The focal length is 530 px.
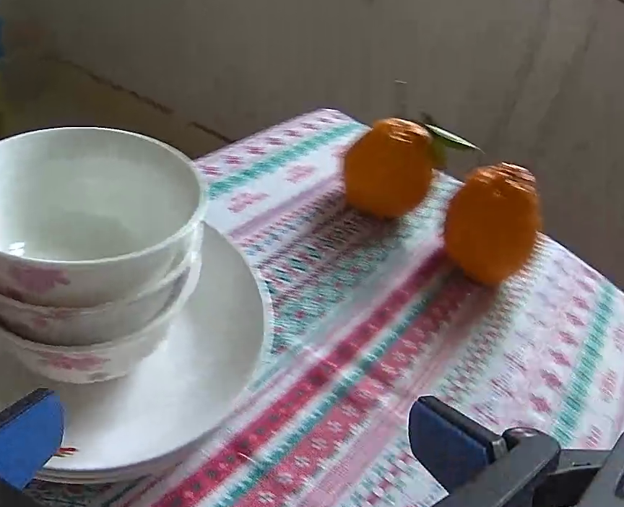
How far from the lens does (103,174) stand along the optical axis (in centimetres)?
24.4

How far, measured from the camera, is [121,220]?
0.243 m

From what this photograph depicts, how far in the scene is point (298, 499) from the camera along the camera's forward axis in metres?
0.246

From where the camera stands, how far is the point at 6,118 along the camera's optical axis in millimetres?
1108

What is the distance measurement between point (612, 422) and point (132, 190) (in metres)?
0.356

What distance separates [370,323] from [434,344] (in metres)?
0.046

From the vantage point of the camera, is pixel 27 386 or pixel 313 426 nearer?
pixel 27 386

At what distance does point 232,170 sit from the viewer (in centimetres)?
44.2

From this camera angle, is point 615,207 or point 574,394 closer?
point 574,394

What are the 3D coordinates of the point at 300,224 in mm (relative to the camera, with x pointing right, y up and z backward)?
(-9, 22, -413)

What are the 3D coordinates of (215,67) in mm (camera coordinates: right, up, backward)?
(-234, 472, -1290)

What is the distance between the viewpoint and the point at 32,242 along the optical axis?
8.98 inches

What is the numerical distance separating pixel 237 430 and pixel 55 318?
0.123 m

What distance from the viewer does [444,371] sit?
1.103 ft

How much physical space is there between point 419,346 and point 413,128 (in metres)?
0.173

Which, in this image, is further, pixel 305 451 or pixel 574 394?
pixel 574 394

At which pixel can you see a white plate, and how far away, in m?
(214, 341), 0.278 m

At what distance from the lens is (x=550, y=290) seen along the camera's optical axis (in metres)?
0.436
